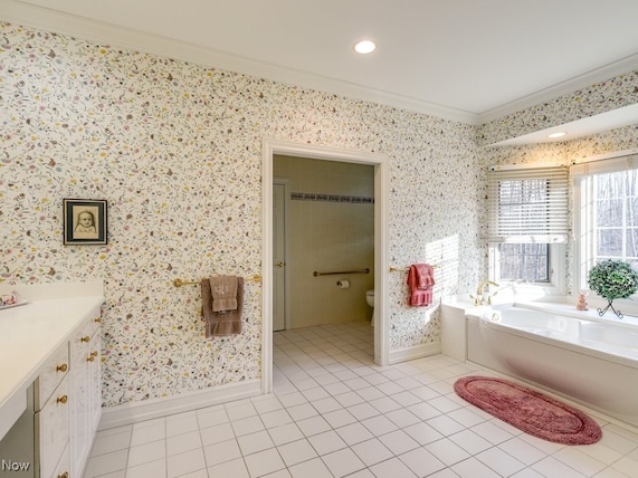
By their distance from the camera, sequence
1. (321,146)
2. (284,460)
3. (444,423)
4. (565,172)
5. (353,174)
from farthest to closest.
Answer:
1. (353,174)
2. (565,172)
3. (321,146)
4. (444,423)
5. (284,460)

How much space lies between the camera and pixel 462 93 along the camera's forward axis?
9.91 feet

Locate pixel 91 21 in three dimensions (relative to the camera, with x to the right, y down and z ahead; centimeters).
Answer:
(-142, -136, 206)

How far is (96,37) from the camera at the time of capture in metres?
2.11

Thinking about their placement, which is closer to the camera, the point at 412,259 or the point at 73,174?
the point at 73,174

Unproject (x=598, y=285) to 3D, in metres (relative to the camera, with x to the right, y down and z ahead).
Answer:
(2.43, 0.40, 2.78)

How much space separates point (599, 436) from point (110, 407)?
314cm

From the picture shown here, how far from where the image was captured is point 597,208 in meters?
3.14

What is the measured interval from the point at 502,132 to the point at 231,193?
2.83 meters

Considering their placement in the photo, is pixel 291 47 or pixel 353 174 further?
pixel 353 174

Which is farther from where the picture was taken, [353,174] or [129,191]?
[353,174]

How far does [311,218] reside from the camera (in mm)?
4511

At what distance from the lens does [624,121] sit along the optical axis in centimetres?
273

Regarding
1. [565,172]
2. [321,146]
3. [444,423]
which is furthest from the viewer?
[565,172]

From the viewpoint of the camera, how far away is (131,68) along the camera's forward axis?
2.20m

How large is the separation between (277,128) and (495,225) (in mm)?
2604

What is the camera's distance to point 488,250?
12.0ft

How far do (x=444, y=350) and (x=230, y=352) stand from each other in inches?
88.4

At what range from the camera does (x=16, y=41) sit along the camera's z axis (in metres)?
1.95

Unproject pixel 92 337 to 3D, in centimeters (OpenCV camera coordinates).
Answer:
(-128, 56, 187)

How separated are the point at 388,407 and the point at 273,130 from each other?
7.58 feet

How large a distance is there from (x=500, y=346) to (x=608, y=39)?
2397mm

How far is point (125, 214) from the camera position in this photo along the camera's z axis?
7.20ft
